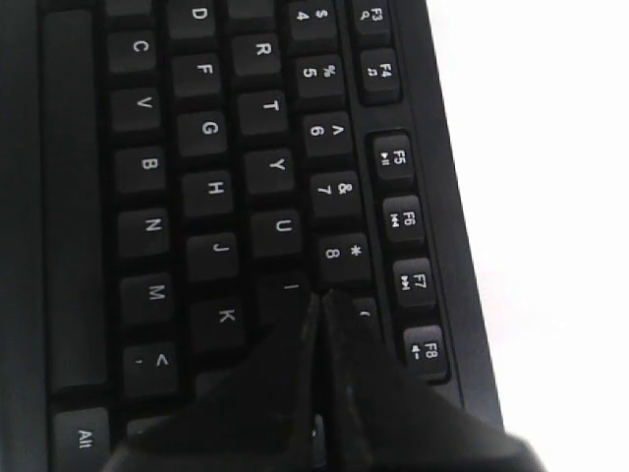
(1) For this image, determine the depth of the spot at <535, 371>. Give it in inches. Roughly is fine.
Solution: Roughly 6 in
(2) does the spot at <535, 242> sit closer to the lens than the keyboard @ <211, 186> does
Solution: No
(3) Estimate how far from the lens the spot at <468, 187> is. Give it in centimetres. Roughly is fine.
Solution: Roughly 17 cm
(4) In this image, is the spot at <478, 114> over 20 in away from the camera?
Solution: No
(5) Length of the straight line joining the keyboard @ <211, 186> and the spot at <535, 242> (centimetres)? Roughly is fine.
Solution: Roughly 11 cm
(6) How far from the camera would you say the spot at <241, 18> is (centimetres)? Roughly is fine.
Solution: Roughly 15 cm
